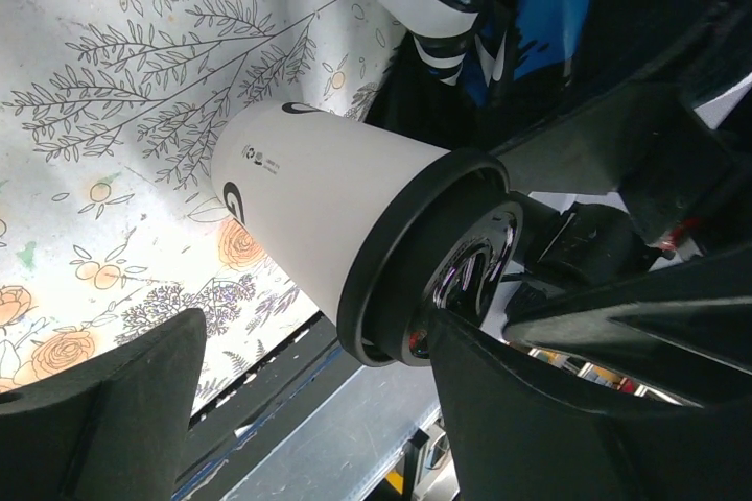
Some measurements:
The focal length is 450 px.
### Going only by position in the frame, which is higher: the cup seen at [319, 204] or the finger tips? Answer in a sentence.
The cup seen at [319, 204] is higher in the frame.

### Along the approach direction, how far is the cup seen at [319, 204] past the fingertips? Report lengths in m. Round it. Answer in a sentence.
The fingertips would draw even with the cup seen at [319, 204] after a forward move of 0.03 metres.

